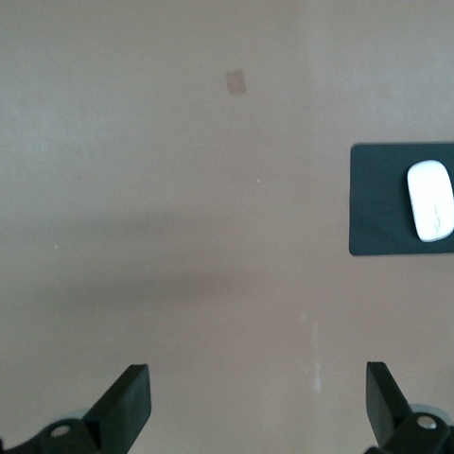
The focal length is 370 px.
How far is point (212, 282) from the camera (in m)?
0.547
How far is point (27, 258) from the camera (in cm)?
53.0
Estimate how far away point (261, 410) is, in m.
0.603
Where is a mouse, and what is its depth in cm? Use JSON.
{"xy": [431, 200], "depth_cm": 51.6}
